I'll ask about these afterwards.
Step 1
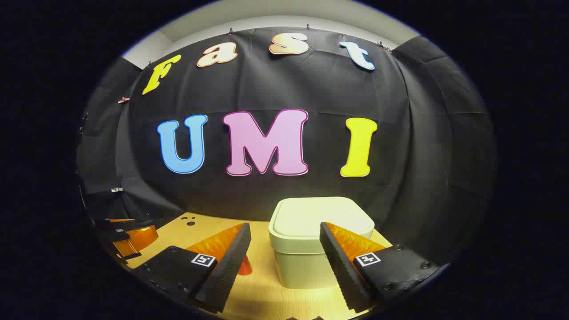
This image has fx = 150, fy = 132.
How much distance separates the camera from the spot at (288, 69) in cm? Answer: 48.9 cm
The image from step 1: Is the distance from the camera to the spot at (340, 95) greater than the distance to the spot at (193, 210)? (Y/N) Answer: N
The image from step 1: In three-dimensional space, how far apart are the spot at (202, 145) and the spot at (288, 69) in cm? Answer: 54.3 cm
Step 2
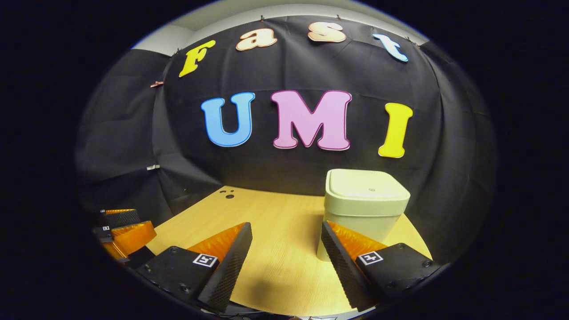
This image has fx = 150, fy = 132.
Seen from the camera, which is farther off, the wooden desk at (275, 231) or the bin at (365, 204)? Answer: The wooden desk
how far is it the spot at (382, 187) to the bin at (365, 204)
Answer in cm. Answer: 8.8 cm
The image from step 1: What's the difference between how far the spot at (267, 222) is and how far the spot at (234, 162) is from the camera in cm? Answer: 13.7 cm
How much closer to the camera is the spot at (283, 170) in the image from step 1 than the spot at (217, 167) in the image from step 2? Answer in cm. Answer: 18.4 cm
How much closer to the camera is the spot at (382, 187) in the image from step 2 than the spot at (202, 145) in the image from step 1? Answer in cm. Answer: 28.5 cm
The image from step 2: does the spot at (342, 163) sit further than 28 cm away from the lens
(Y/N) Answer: Y
